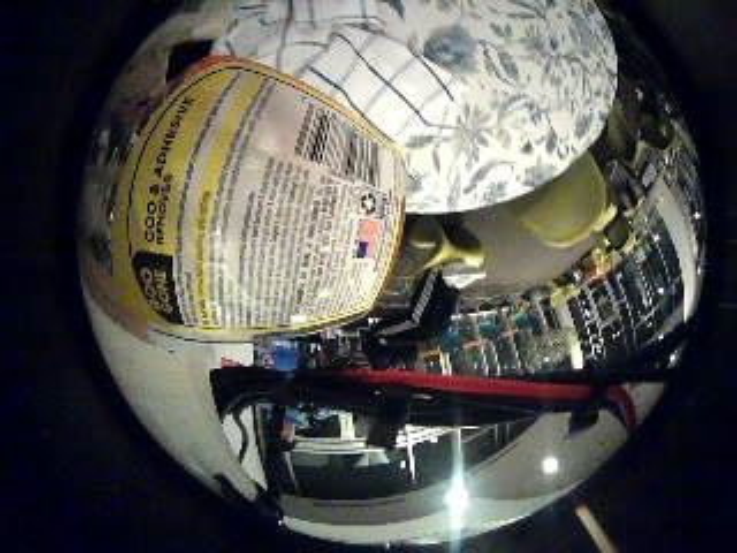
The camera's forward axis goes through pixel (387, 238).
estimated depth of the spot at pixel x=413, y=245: 1.97 meters
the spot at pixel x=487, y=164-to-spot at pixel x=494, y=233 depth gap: 1.61 meters
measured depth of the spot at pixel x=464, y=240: 1.52 meters
